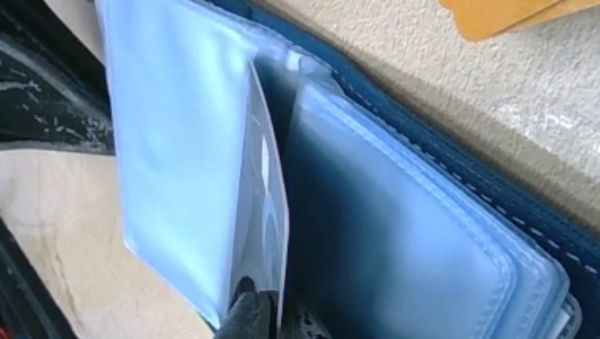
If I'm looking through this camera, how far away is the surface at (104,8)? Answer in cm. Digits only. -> 17.4
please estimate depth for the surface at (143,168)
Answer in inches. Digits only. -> 7.5
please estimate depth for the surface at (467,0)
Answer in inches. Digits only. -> 3.7
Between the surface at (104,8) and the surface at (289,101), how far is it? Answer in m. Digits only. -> 0.067
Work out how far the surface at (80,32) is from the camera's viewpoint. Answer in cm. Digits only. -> 24.3
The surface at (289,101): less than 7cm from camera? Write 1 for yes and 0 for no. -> 0
